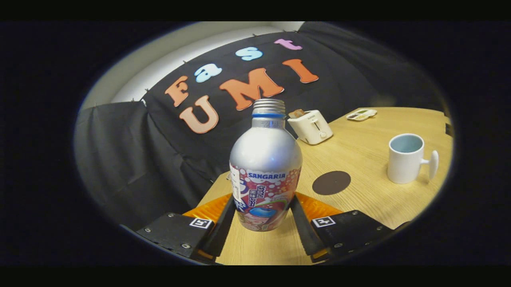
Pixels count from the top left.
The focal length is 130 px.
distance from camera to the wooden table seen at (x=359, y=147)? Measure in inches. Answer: approximately 11.8 inches
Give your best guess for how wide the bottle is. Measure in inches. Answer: approximately 2.3 inches
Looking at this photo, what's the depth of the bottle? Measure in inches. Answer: approximately 3.6 inches
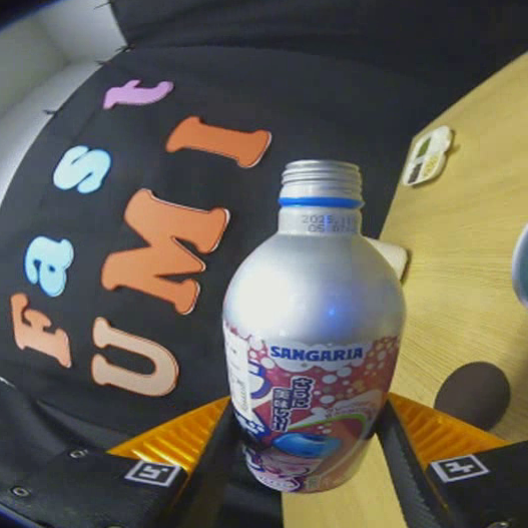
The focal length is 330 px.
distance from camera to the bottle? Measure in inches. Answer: approximately 3.5 inches
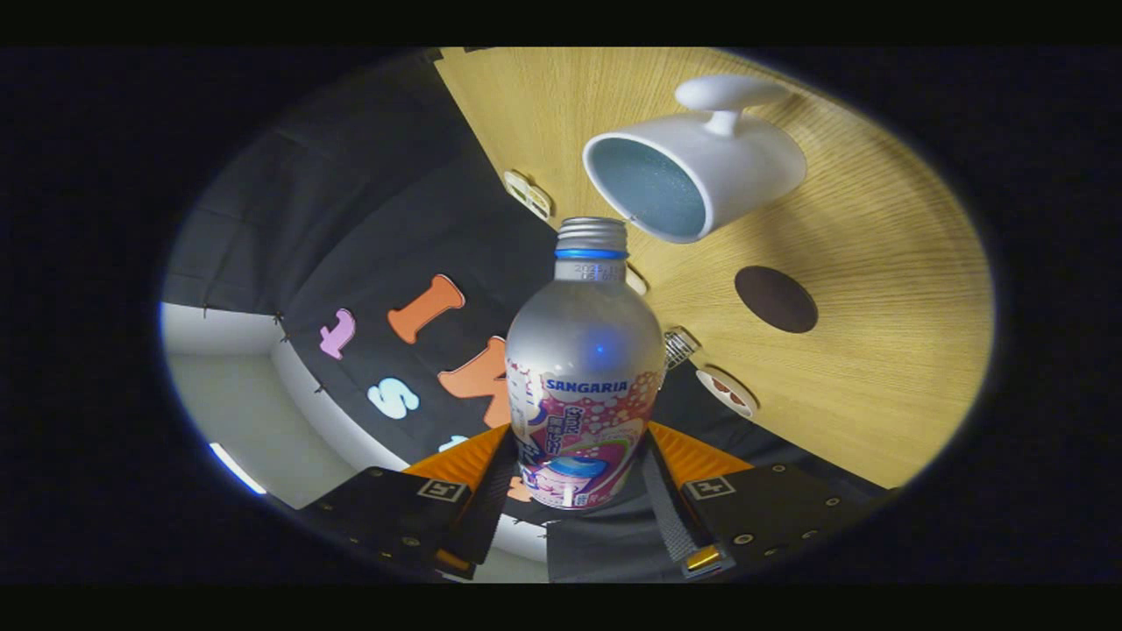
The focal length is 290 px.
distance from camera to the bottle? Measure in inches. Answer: approximately 3.6 inches
